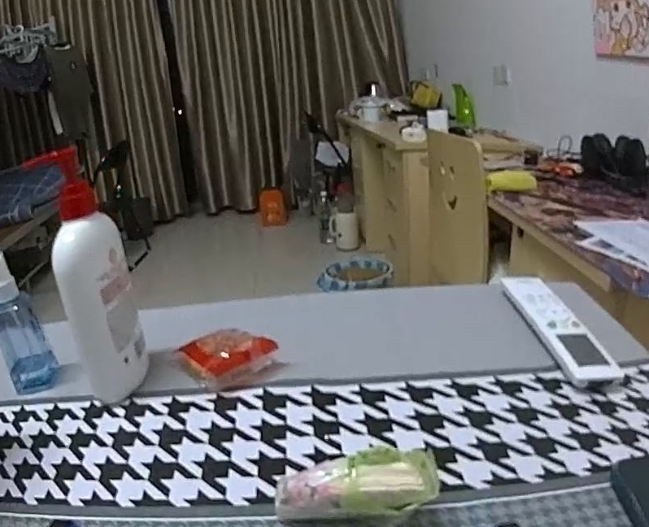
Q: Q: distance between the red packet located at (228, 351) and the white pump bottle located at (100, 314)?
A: I'd say 10.0cm.
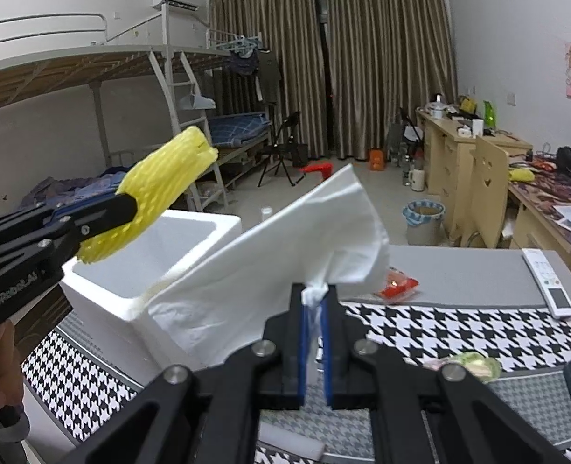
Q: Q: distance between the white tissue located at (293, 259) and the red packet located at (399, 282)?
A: I'd say 31.4cm.
